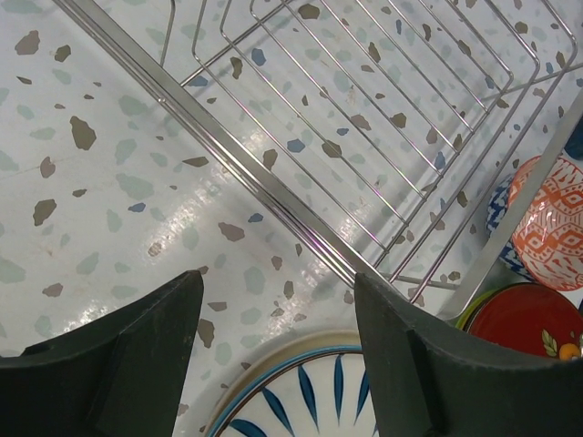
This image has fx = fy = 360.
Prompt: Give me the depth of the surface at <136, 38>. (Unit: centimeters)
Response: 26.7 centimeters

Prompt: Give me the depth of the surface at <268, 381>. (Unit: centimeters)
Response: 22.3 centimeters

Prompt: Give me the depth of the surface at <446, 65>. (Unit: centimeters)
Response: 36.0 centimeters

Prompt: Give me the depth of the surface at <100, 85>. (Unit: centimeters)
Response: 25.4 centimeters

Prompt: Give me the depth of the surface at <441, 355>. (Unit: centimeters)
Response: 6.8 centimeters

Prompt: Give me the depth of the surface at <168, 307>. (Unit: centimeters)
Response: 10.8 centimeters

